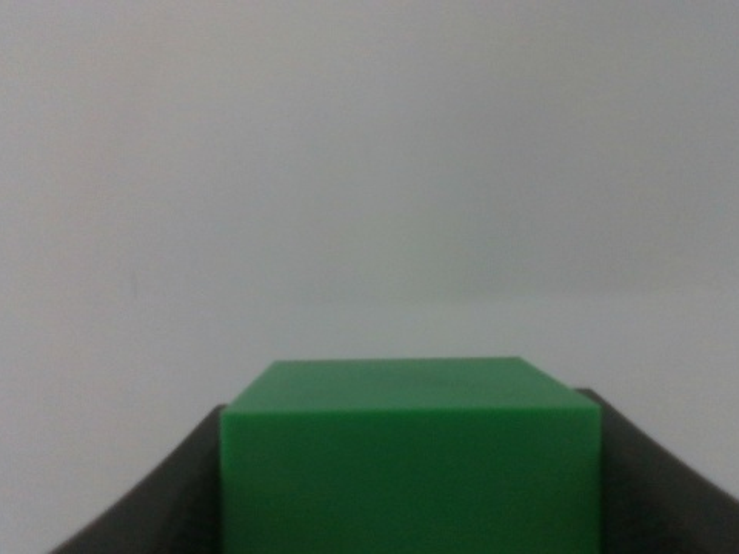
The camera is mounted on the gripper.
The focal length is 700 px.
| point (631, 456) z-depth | 9 centimetres |
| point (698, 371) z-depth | 20 centimetres |
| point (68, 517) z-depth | 20 centimetres |
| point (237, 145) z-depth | 20 centimetres |
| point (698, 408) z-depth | 20 centimetres |
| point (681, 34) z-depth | 20 centimetres |
